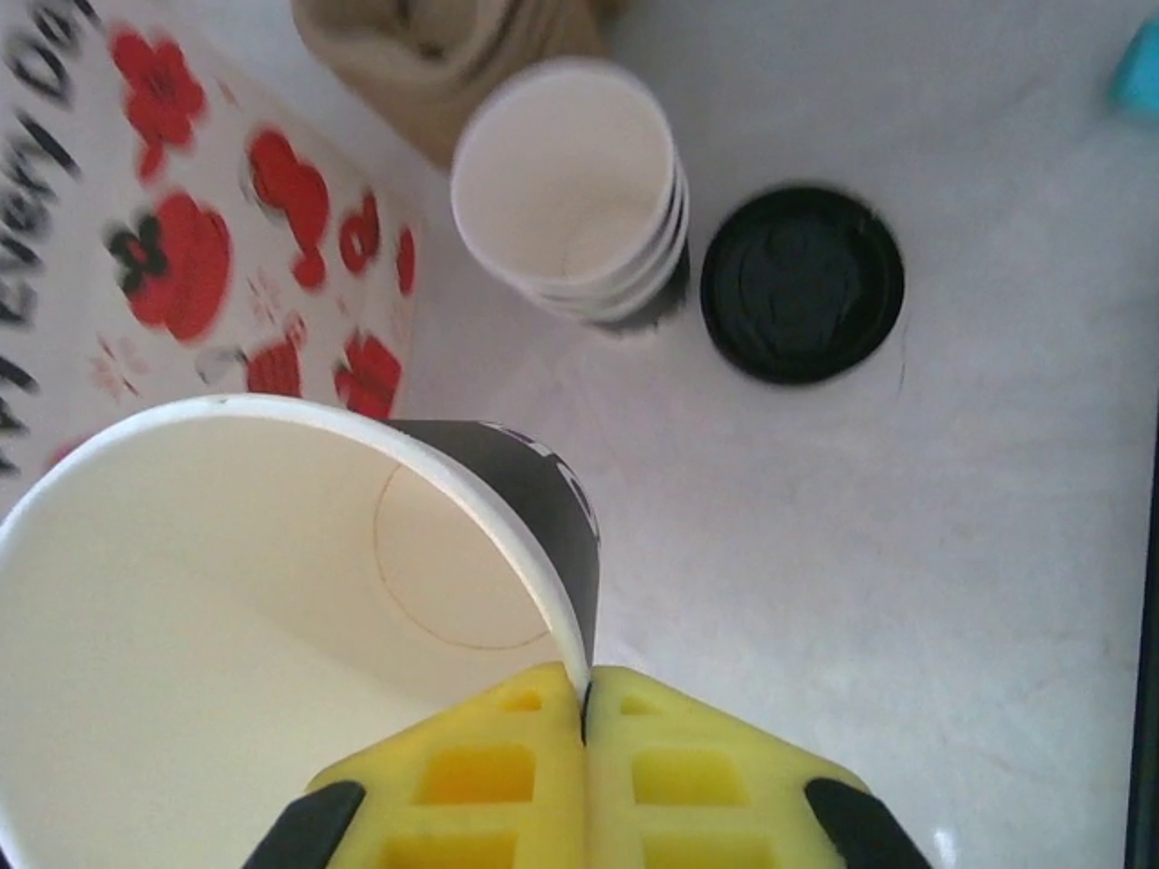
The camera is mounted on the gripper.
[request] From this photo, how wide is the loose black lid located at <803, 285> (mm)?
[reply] Approximately 89 millimeters.
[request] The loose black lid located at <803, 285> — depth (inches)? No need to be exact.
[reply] About 13 inches.
